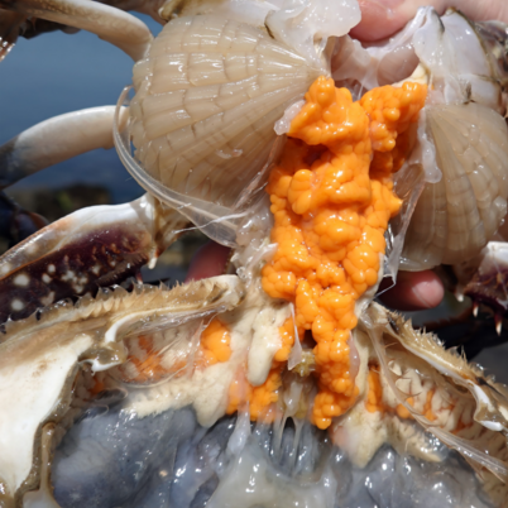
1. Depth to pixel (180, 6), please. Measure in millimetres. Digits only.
240
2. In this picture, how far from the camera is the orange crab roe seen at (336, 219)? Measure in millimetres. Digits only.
219
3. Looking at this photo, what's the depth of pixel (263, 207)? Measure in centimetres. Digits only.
23.3
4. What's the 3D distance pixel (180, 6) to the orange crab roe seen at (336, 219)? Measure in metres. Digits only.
0.076
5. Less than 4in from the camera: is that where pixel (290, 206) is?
no
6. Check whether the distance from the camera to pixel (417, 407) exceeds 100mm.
yes
